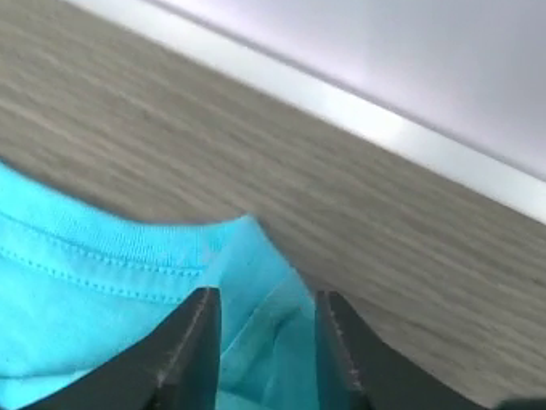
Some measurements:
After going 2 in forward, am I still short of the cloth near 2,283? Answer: no
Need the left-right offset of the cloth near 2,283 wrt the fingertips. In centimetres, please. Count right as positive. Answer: -7.5
